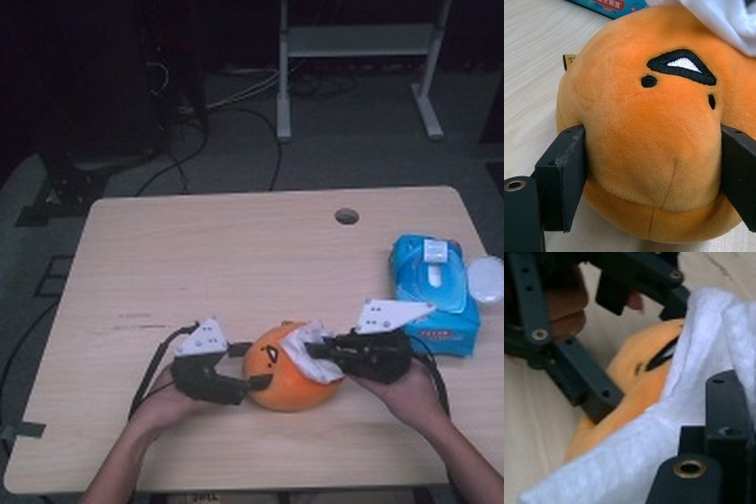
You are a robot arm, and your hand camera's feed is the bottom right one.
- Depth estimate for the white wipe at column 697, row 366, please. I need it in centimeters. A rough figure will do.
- ~11 cm
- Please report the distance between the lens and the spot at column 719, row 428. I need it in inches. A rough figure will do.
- ~3 in
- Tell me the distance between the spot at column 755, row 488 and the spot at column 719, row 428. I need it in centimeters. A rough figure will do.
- ~2 cm
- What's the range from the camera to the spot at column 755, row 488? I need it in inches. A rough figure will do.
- ~3 in
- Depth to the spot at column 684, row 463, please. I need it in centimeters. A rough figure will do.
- ~7 cm
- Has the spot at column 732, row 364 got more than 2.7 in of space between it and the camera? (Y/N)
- Y
